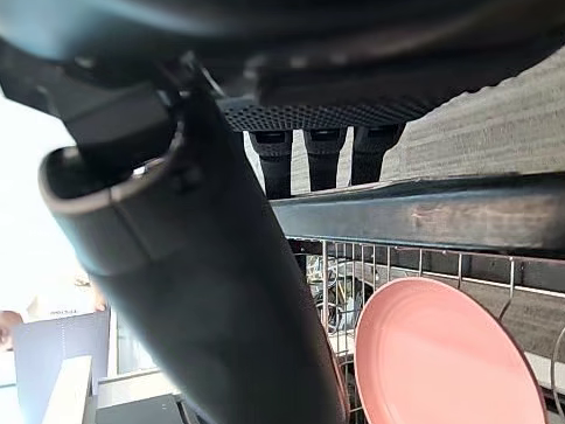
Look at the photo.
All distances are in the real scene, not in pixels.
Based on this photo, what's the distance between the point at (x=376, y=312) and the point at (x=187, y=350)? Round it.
0.32 m
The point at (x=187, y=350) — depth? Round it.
0.06 m
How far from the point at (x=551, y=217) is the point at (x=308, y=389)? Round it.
0.06 m
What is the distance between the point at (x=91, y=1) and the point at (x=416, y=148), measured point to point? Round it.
1.03 m
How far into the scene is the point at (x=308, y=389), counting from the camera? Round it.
0.07 m
